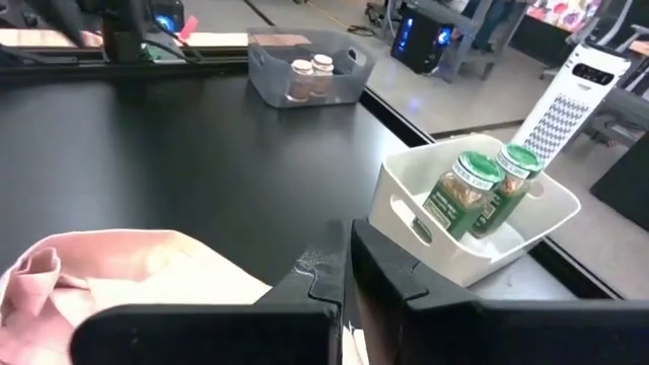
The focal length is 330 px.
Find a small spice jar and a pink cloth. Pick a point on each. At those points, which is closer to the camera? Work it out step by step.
Small spice jar: pixel (298, 94), depth ≈ 52.7 cm
Pink cloth: pixel (86, 272), depth ≈ 24.1 cm
Comparison: 24.1 < 52.7
Closer to the camera: pink cloth
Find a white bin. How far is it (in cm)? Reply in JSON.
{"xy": [464, 260], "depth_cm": 27.1}
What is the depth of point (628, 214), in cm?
204.8
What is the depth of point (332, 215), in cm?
37.5
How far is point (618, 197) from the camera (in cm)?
207.8
